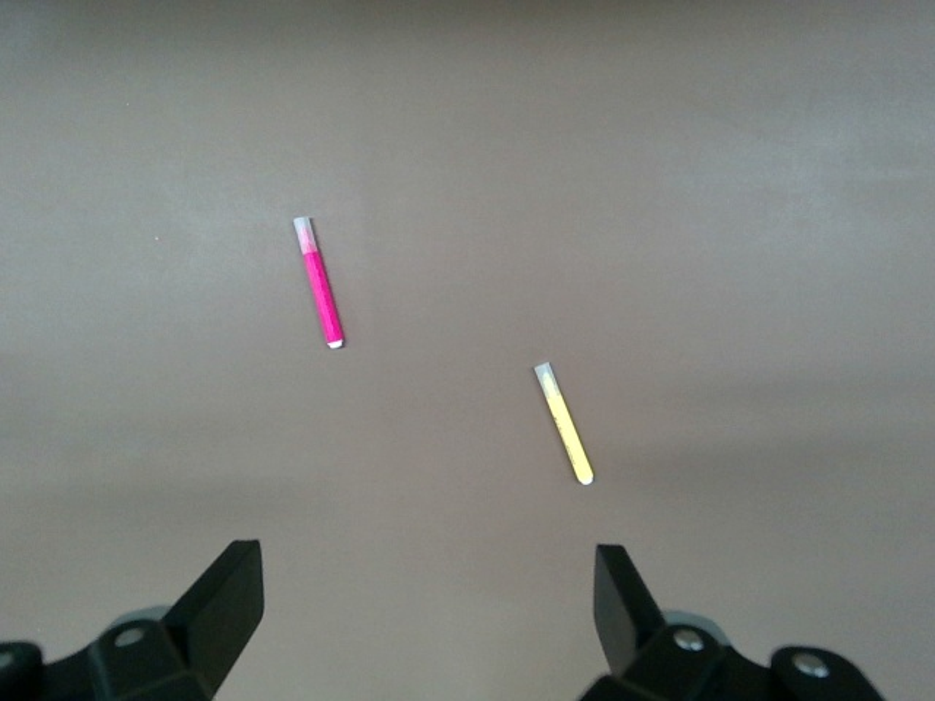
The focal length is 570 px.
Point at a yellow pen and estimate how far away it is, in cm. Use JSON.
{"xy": [544, 371], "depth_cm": 56.8}
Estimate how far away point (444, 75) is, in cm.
53.8
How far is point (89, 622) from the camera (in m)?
0.623
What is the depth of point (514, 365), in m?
0.570
